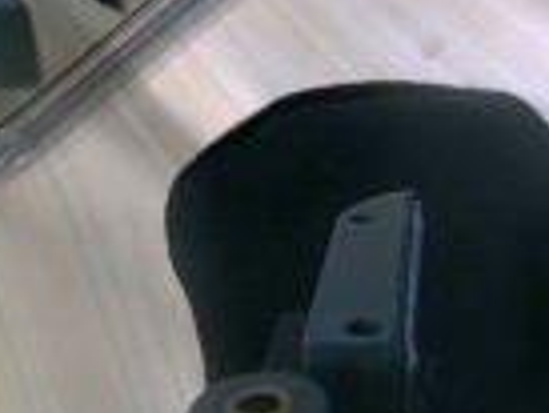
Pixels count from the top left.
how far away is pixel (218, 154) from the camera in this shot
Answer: around 0.195 m
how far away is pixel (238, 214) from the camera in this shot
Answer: around 0.183 m
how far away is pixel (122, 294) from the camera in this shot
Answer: around 0.209 m
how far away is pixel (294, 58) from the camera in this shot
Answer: around 0.222 m
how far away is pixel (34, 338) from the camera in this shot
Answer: around 0.218 m
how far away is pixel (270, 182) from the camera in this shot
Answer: around 0.181 m
